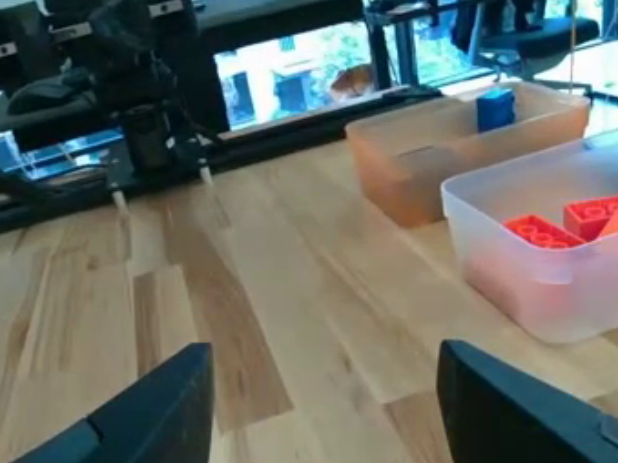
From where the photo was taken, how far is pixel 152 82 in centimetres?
66.0

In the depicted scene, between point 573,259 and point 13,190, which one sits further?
point 13,190

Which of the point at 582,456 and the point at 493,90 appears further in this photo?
the point at 493,90

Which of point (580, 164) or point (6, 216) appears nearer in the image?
point (580, 164)

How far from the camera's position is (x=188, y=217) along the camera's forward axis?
61.7 centimetres

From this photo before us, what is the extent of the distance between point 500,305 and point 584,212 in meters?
0.106

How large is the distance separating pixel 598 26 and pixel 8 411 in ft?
12.854

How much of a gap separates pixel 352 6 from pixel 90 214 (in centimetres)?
70.6

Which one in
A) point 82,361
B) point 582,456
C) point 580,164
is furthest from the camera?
point 580,164

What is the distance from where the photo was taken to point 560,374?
31.8 centimetres

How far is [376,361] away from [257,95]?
3.003 m

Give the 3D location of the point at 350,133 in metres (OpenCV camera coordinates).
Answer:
(0.039, -0.091, 0.568)

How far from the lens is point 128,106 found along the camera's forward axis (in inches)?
26.37

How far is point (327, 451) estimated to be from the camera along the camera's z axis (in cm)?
29.5

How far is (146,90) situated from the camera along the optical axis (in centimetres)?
66.3

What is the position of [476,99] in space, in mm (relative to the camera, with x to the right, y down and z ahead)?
(160, -126, 586)

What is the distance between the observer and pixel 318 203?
0.585 metres

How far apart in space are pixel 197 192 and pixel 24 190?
0.205 m

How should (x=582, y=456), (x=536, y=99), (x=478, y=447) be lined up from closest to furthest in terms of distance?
(x=582, y=456) → (x=478, y=447) → (x=536, y=99)

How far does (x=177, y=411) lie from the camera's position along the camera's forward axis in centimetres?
7.9

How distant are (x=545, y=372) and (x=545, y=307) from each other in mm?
36

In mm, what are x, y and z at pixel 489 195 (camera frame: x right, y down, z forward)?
(125, -24, 422)

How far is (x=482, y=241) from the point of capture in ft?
1.211
